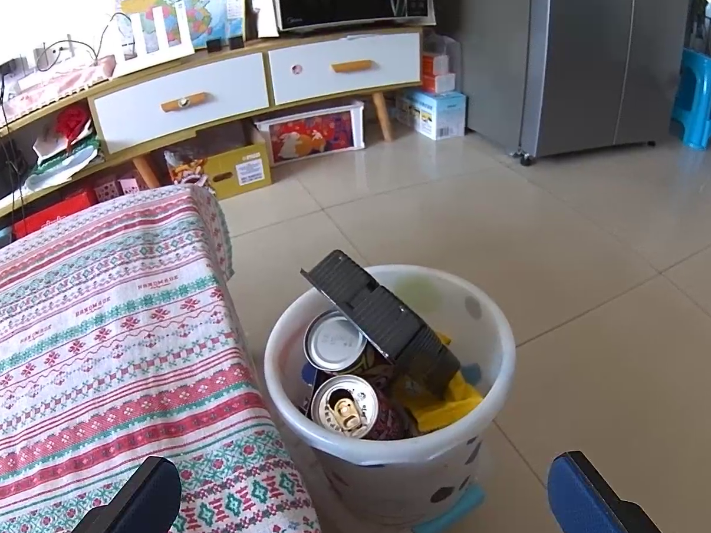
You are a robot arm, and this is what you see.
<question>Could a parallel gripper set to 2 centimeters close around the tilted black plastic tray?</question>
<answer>No.</answer>
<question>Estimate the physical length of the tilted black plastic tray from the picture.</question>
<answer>Roughly 14.4 centimeters.</answer>
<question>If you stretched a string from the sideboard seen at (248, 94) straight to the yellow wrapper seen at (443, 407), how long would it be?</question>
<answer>Roughly 110.1 centimeters.</answer>
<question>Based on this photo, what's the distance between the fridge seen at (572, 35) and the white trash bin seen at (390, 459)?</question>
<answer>Roughly 131.0 centimeters.</answer>
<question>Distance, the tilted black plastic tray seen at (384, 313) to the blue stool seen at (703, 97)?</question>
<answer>Roughly 221.1 centimeters.</answer>
